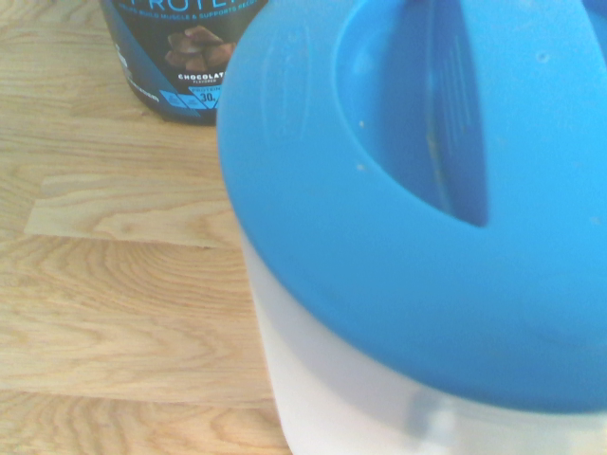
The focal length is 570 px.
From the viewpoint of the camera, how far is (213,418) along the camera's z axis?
279mm

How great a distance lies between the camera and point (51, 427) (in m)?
0.277

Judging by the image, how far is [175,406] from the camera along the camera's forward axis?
0.282m

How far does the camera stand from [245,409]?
0.922ft

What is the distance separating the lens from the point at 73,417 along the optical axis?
279mm

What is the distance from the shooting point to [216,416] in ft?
0.917

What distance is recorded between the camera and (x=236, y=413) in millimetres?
280
